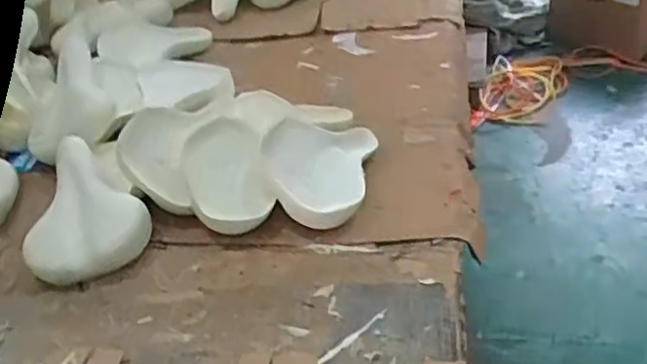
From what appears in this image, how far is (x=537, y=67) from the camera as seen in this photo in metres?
2.802

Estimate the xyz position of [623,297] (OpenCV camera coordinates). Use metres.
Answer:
(0.830, 0.320, 1.877)

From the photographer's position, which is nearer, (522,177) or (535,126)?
(522,177)

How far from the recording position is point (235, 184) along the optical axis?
1142 millimetres

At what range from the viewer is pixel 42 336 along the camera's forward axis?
0.955 meters

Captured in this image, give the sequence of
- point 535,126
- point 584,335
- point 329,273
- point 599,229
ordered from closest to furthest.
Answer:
point 329,273
point 584,335
point 599,229
point 535,126

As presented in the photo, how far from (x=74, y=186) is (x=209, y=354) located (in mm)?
384

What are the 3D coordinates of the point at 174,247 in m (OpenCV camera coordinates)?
(-0.241, 0.107, 1.102)

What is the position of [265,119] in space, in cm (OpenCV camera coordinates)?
(-10.4, -11.2, 121.3)

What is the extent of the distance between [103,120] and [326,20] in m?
0.930

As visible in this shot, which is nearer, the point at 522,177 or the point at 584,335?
the point at 584,335

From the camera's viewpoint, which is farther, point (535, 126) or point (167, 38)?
point (535, 126)

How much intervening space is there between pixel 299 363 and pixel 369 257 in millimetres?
247

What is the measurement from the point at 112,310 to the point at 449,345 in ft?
1.586

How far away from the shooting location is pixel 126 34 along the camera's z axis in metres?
1.795

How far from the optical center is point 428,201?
1.115 meters

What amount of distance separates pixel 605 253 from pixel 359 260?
1.228 metres

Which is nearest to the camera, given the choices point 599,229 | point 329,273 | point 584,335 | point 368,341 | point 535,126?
point 368,341

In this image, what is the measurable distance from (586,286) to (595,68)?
1200mm

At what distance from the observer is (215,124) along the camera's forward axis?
1165 millimetres

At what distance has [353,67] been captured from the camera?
60.52 inches

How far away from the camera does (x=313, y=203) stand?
1081 millimetres

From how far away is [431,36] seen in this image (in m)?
1.609
